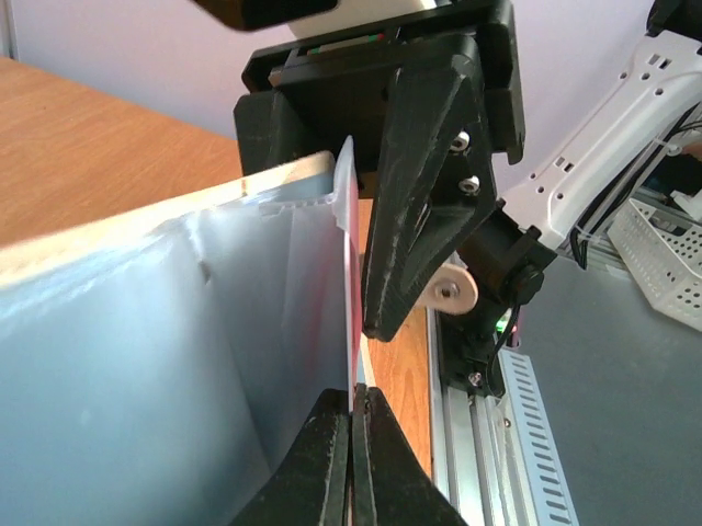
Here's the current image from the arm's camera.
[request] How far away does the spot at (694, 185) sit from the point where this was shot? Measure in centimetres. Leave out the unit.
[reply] 118.9
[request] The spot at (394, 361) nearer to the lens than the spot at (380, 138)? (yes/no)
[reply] no
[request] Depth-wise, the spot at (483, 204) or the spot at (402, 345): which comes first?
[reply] spot at (483, 204)
